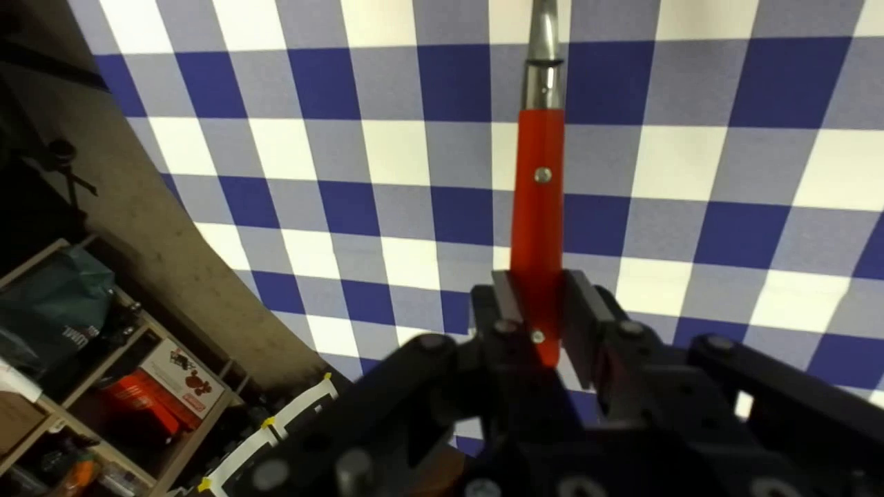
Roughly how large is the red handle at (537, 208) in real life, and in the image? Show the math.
True size ≈ 6.8 cm
Edges: (535, 329), (539, 109)
Size in pixels = √((539 − 535)² + (329 − 109)²) = 220 px
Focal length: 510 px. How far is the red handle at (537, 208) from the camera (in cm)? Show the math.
Distance from the camera = focal length × true size ÷ size in pixels = 510 × 6.8 ÷ 220 = 15.8 cm
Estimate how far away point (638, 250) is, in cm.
31.2
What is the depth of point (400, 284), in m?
0.381
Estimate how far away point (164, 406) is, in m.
1.475
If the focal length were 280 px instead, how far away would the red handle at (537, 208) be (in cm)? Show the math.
Distance from the camera = focal length × true size ÷ size in pixels = 280 × 6.8 ÷ 220 = 8.7 cm
